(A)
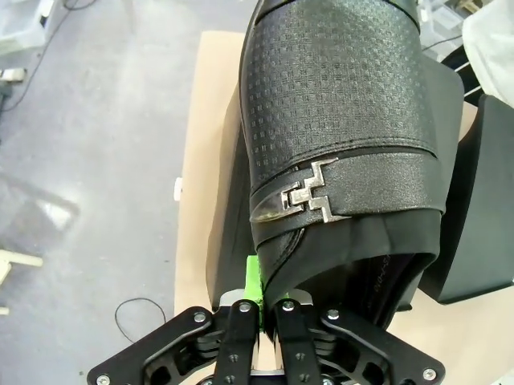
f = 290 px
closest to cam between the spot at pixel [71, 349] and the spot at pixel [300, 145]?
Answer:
the spot at pixel [300, 145]
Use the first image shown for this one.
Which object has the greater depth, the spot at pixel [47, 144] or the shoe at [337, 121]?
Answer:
the spot at pixel [47, 144]
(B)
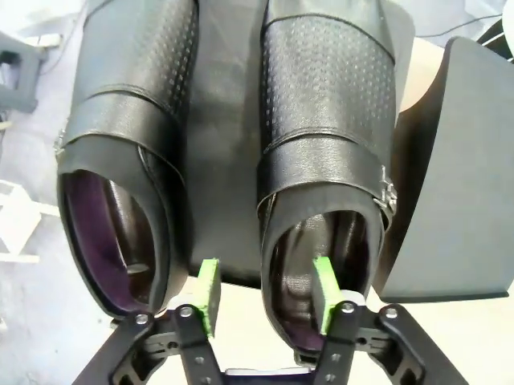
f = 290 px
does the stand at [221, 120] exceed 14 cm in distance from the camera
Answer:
yes
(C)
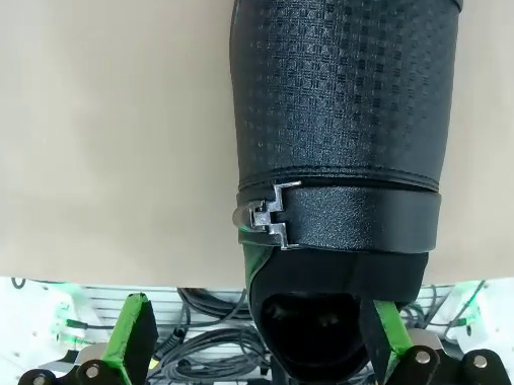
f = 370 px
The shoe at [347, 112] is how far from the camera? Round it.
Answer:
11 cm
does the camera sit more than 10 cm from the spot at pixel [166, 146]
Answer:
yes
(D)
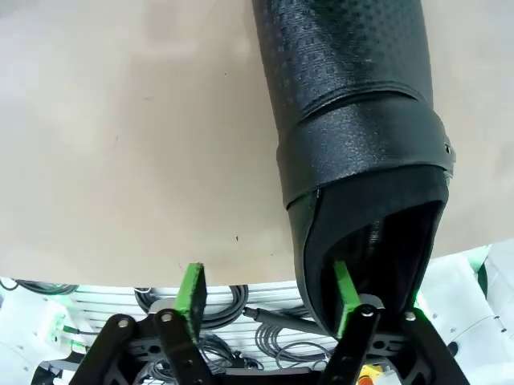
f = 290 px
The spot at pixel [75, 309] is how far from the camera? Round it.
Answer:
46 cm
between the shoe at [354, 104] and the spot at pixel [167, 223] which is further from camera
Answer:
the spot at pixel [167, 223]
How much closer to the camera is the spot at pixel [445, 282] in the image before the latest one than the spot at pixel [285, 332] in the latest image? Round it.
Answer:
24 cm
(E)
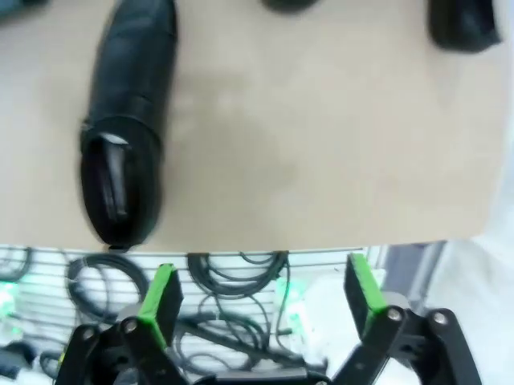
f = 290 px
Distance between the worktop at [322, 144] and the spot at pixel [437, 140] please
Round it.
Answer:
17 cm
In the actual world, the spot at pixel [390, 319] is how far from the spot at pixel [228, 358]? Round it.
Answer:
63 cm
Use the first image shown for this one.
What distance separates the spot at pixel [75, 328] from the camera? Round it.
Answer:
101 cm
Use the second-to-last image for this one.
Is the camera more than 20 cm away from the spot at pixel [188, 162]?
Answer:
no
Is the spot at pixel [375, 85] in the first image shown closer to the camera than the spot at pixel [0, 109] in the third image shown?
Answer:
yes
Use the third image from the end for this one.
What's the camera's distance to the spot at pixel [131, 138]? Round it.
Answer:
19 cm
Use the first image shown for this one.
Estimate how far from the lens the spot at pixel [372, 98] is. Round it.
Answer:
9 cm
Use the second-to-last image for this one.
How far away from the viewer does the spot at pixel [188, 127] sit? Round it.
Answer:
16 cm
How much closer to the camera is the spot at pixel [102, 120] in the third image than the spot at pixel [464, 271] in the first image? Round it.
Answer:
10 cm
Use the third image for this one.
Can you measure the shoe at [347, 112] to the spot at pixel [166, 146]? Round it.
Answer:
11 cm
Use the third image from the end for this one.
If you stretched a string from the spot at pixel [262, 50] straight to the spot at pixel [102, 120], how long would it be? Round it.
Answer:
10 cm
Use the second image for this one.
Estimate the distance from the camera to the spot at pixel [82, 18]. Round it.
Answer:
107 cm
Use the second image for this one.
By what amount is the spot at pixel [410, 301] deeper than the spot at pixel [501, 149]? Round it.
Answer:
6 cm
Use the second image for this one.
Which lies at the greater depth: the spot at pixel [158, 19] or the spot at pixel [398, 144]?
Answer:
the spot at pixel [398, 144]
